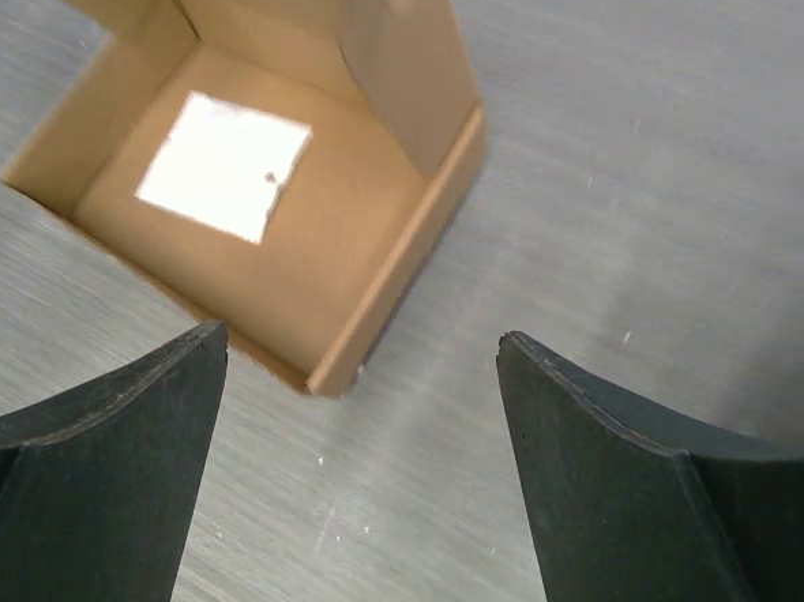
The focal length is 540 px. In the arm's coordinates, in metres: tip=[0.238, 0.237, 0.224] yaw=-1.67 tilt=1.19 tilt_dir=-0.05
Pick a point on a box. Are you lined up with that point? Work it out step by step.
Box: pixel (315, 278)
Where the gripper would land if lowered straight down: (403, 398)
Offset right in the image ≈ -0.059 m
Offset up in the image ≈ 0.081 m
Image right, in the arm's axes = (cos(yaw), sin(yaw)) = (cos(-1.67), sin(-1.67)) = (-0.099, -0.995)
Image up, in the arm's axes = (-sin(yaw), cos(yaw)) = (0.995, -0.099)
Move = offset right × image right + offset up × image up = -0.059 × (-0.099, -0.995) + 0.081 × (0.995, -0.099) = (0.086, 0.051) m
Goal = tip + move = (0.238, 0.237) + (0.086, 0.051) = (0.324, 0.288) m
Length of the move = √(0.086² + 0.051²) = 0.100 m
Lined up (within 0.02 m)? 0.100 ≥ 0.02, so no
